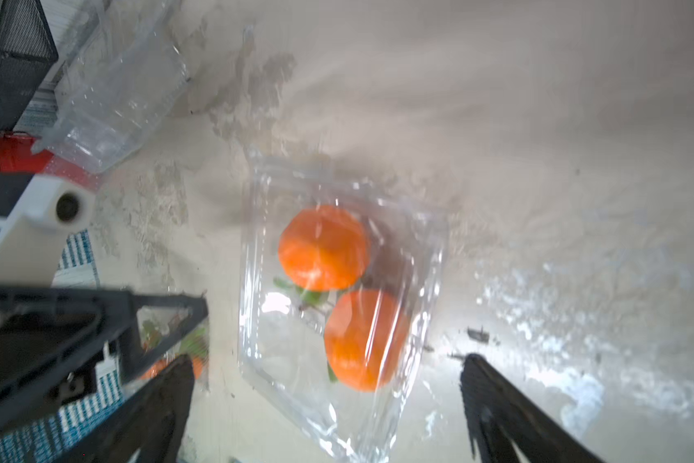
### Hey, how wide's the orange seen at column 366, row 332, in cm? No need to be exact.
Around 6 cm, I'd say.

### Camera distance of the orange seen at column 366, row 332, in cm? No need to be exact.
Looks like 20 cm.

